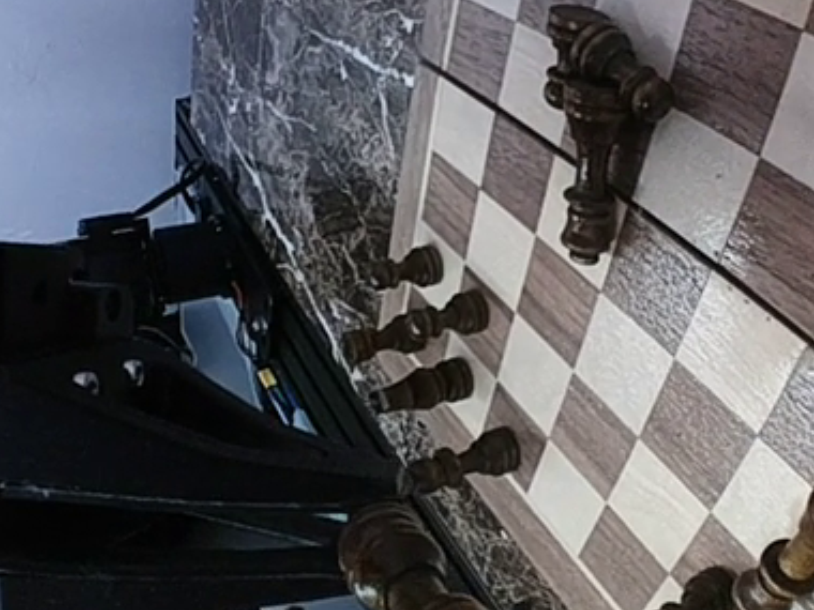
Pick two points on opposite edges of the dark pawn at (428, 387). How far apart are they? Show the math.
Actual span: about 3.8 cm
Endpoints: (373, 406), (470, 373)
Span in pixels = sqrt((470 - 373)^2 + (406 - 373)^2) = 102 px
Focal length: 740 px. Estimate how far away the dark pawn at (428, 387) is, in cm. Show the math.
Depth = focal length * actual span / span in pixels = 740 * 3.8 / 102 = 27.6 cm
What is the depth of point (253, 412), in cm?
15.5
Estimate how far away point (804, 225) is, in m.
0.140
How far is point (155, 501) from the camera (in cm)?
12.1
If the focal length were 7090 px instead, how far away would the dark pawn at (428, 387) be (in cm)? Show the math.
Depth = focal length * actual span / span in pixels = 7090 * 3.8 / 102 = 264.1 cm
